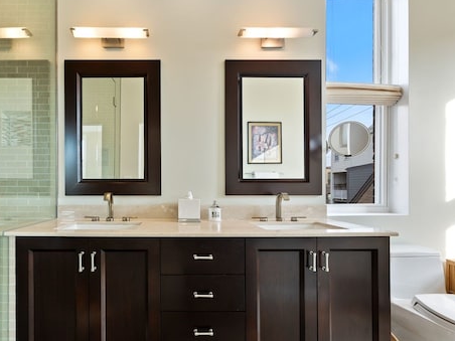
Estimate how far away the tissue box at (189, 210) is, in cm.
202.5
